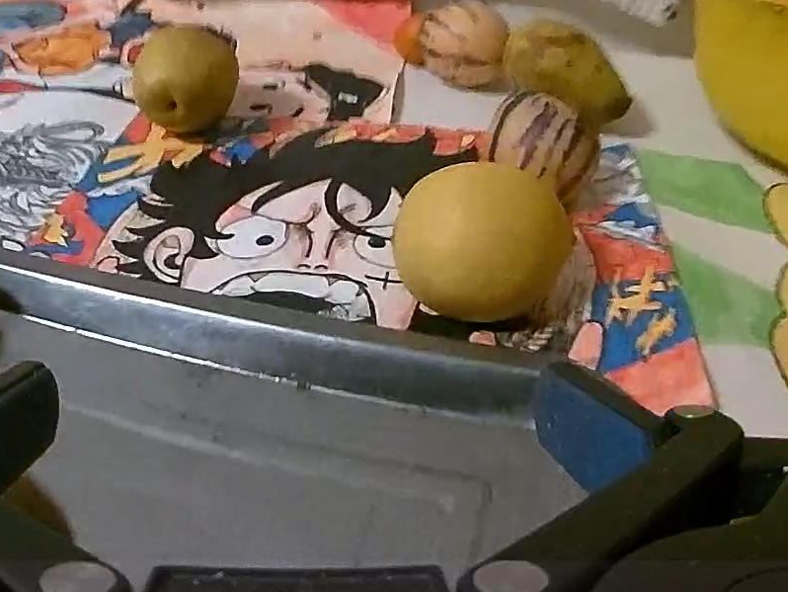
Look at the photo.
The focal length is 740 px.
Would a robot be mistaken if it reported that the brown-yellow pear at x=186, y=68 appears left of the large yellow fruit at x=482, y=242 in the camera image?
[A] no [B] yes
-> [A]
Which way would a fan aimed from the brown-yellow pear at the large yellow fruit at x=482, y=242 push the air, left or right as seen by the camera?
[A] right [B] left
-> [A]
To touch the large yellow fruit at x=482, y=242, would the camera have to travel farther than the brown-yellow pear is from it?
[A] yes [B] no
-> [B]
